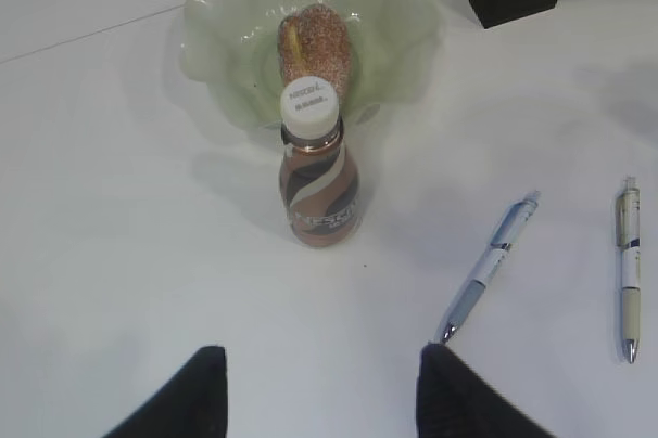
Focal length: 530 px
* **jaw tips to the coffee bottle near (320, 195) forward along the approach axis:** 0.237 m
